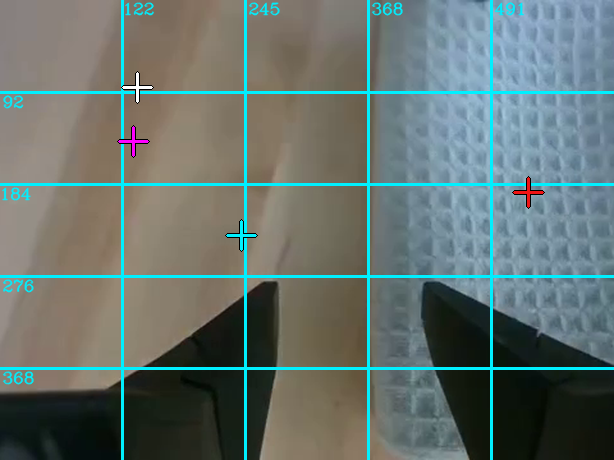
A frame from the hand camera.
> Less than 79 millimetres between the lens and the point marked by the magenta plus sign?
no
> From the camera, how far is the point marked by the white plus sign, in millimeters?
160
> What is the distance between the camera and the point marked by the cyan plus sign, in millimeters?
150
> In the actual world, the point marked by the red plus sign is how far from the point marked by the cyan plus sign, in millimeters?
103
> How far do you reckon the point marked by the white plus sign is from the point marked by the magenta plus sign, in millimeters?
22
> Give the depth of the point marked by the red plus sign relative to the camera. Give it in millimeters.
143
